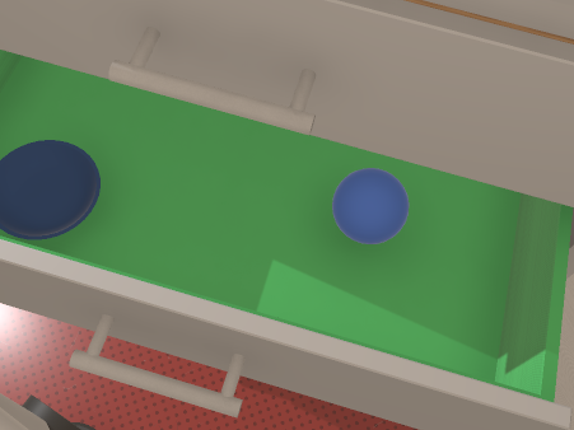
Report the depth value at the ball at pixel (371, 206). Measure in cm. Roughly is fine. Tell me briefly.
Answer: Somewhere near 47 cm.
Not the pixel distance, the real one: how far is the ball at pixel (371, 206) from the bowl at pixel (42, 190), in cm? Roughly is fine. Answer in a sentence.
Answer: I'd say 25 cm.
For this image, determine the depth of the bowl at pixel (42, 190). Measure in cm. Roughly is fine. Tell me briefly.
Answer: Roughly 52 cm from the viewpoint.
Depth ordering question: pixel (373, 160) in front of pixel (10, 393) relative to the camera?
Answer: Yes.
